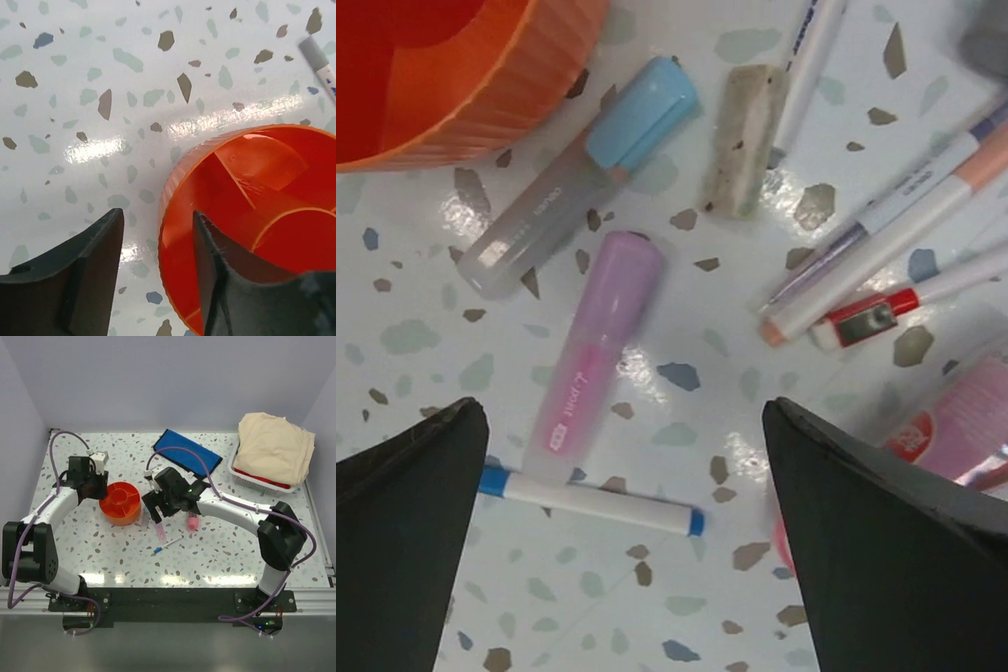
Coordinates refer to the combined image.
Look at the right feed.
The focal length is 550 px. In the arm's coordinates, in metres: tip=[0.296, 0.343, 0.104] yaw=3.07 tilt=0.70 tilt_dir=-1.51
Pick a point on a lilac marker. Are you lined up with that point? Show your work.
Lilac marker: at (597, 352)
Spot straight below the gripper: (649, 346)
Offset right in the picture ≈ -0.020 m
Offset up in the picture ≈ 0.001 m
Picture right, in the arm's axes = (cos(yaw), sin(yaw)) = (cos(3.07), sin(3.07)) = (-0.997, 0.072)
Picture up, in the arm's axes = (-sin(yaw), cos(yaw)) = (-0.072, -0.997)
Move = offset right · picture right + offset up · picture up = -0.020 · (-0.997, 0.072) + 0.001 · (-0.072, -0.997) = (0.020, -0.002) m
New position = tip + move = (0.296, 0.343) + (0.020, -0.002) = (0.316, 0.341) m
Length of the move = √(0.020² + (-0.002)²) = 0.02010 m
Lined up (within 0.02 m)? 0.02010 ≥ 0.02, so no
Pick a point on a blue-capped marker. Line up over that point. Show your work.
Blue-capped marker: at (577, 189)
Spot straight below the gripper: (649, 346)
Offset right in the picture ≈ -0.027 m
Offset up in the picture ≈ 0.064 m
Picture right, in the arm's axes = (cos(yaw), sin(yaw)) = (cos(3.07), sin(3.07)) = (-0.997, 0.072)
Picture up, in the arm's axes = (-sin(yaw), cos(yaw)) = (-0.072, -0.997)
Move = offset right · picture right + offset up · picture up = -0.027 · (-0.997, 0.072) + 0.064 · (-0.072, -0.997) = (0.022, -0.066) m
New position = tip + move = (0.296, 0.343) + (0.022, -0.066) = (0.318, 0.277) m
Length of the move = √(0.022² + (-0.066)²) = 0.070 m
Already lined up (within 0.02 m)? 0.070 ≥ 0.02, so no
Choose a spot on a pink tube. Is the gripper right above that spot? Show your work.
Pink tube: at (982, 406)
Spot straight below the gripper: (649, 346)
Offset right in the picture ≈ 0.122 m
Offset up in the picture ≈ -0.012 m
Picture right, in the arm's axes = (cos(yaw), sin(yaw)) = (cos(3.07), sin(3.07)) = (-0.997, 0.072)
Picture up, in the arm's axes = (-sin(yaw), cos(yaw)) = (-0.072, -0.997)
Move = offset right · picture right + offset up · picture up = 0.122 · (-0.997, 0.072) + (-0.012) · (-0.072, -0.997) = (-0.121, 0.021) m
New position = tip + move = (0.296, 0.343) + (-0.121, 0.021) = (0.175, 0.364) m
Length of the move = √((-0.121)² + 0.021²) = 0.123 m
Lined up (within 0.02 m)? 0.123 ≥ 0.02, so no
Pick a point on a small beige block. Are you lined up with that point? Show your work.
Small beige block: at (742, 140)
Spot straight below the gripper: (649, 346)
Offset right in the picture ≈ 0.035 m
Offset up in the picture ≈ 0.081 m
Picture right, in the arm's axes = (cos(yaw), sin(yaw)) = (cos(3.07), sin(3.07)) = (-0.997, 0.072)
Picture up, in the arm's axes = (-sin(yaw), cos(yaw)) = (-0.072, -0.997)
Move = offset right · picture right + offset up · picture up = 0.035 · (-0.997, 0.072) + 0.081 · (-0.072, -0.997) = (-0.041, -0.078) m
New position = tip + move = (0.296, 0.343) + (-0.041, -0.078) = (0.255, 0.265) m
Length of the move = √((-0.041)² + (-0.078)²) = 0.088 m
Lined up (within 0.02 m)? 0.088 ≥ 0.02, so no
